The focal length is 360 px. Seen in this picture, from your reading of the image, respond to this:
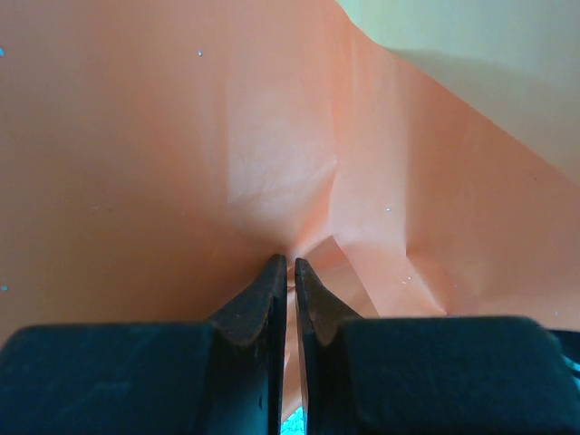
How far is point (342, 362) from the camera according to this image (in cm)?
3.7

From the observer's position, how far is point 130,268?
0.119 metres

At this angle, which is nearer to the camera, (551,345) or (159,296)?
(551,345)

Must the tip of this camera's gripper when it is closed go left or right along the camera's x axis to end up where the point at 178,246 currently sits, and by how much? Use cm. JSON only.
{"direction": "left", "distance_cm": 4.0}

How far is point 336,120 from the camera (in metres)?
0.154

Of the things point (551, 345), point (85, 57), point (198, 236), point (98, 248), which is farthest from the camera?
point (198, 236)

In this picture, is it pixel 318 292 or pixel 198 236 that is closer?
pixel 318 292

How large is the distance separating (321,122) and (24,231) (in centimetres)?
11.0

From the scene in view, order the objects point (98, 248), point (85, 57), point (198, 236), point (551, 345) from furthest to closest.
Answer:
point (198, 236)
point (98, 248)
point (85, 57)
point (551, 345)

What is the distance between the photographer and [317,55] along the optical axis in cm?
13.3

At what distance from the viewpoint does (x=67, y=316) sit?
11.2 centimetres

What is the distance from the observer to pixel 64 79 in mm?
89

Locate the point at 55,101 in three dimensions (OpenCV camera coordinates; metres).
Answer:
(-0.059, -0.030, 0.090)

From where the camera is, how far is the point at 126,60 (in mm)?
95

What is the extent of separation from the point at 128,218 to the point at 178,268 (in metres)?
0.028

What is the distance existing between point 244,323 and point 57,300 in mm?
67

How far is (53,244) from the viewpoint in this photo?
10.1 centimetres

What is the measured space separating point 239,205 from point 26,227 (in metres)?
0.067

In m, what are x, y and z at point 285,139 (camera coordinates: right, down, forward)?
(0.000, -0.031, 0.140)

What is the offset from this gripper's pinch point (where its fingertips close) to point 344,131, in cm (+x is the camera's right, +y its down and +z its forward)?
(2.5, -5.8, 1.0)

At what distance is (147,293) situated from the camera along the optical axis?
0.411ft

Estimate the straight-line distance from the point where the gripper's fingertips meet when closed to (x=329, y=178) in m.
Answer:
0.044

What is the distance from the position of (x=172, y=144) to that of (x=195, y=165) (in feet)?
0.035

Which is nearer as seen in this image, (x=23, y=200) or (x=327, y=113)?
(x=23, y=200)

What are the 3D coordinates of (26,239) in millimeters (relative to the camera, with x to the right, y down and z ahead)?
(-71, 6, 96)
